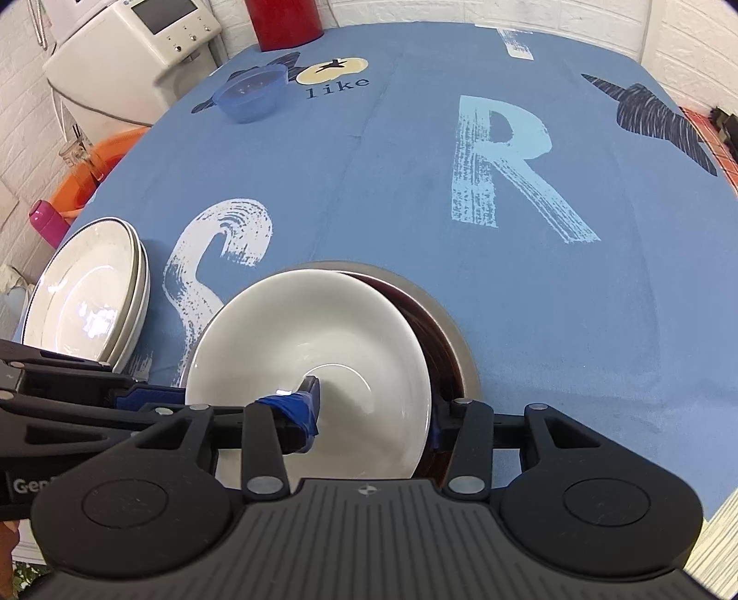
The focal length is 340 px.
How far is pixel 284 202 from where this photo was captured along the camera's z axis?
278 millimetres

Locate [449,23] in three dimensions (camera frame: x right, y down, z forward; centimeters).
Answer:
(16.0, -55.6, 51.0)

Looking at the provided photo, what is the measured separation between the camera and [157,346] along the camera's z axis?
22.7 centimetres

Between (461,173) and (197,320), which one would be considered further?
(461,173)

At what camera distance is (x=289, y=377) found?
155 millimetres

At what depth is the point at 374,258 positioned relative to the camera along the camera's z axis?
0.234m

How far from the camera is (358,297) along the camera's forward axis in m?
0.132

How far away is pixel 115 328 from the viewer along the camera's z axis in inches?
7.54

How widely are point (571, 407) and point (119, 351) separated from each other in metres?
0.293

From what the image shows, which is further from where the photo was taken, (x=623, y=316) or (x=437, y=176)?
(x=437, y=176)

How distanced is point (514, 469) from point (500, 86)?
1.342ft

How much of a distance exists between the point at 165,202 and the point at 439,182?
285 mm

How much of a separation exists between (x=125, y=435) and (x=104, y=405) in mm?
70

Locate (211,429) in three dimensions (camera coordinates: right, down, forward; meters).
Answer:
(-0.043, 0.035, 0.082)

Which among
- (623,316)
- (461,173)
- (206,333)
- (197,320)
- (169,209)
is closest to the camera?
(206,333)

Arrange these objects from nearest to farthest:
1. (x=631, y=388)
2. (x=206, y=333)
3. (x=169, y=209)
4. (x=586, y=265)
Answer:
(x=206, y=333) → (x=631, y=388) → (x=586, y=265) → (x=169, y=209)

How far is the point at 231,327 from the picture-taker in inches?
5.62

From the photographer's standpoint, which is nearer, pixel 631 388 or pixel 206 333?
pixel 206 333

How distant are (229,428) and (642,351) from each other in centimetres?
22.9

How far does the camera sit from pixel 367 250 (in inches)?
9.36

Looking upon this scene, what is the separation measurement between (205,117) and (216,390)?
453 mm

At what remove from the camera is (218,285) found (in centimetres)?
24.5

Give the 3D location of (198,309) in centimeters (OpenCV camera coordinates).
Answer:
(-12.8, 0.6, 23.7)
